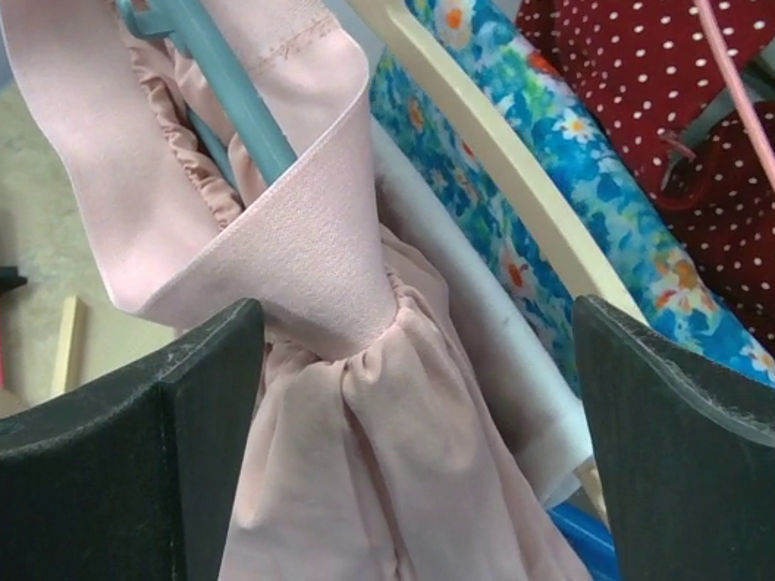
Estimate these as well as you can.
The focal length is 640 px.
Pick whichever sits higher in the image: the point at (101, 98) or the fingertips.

The point at (101, 98).

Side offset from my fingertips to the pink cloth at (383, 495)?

0.9 centimetres left.

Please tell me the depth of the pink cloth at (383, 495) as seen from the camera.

16.5 centimetres.

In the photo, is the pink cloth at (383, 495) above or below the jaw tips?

Below.

